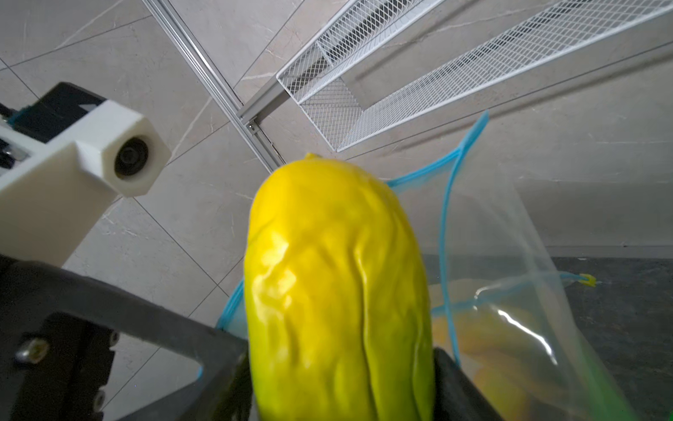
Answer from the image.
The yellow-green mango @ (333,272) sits 0.072m from the camera.
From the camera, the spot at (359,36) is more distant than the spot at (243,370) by 0.290m.
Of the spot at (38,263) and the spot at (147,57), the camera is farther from the spot at (147,57).
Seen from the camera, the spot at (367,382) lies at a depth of 0.069m.
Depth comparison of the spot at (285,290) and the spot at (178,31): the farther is the spot at (178,31).
